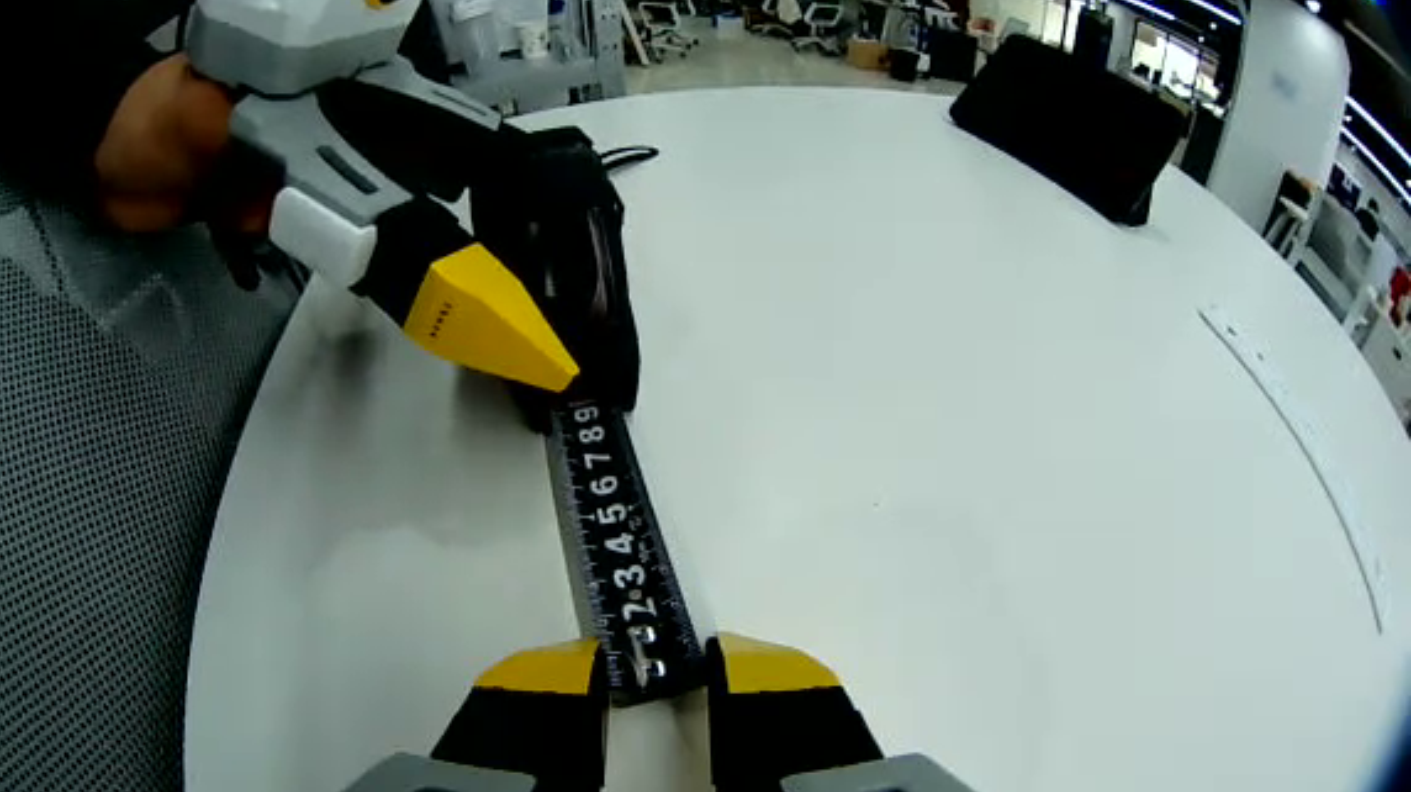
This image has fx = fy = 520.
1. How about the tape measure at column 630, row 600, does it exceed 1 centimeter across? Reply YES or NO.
YES.
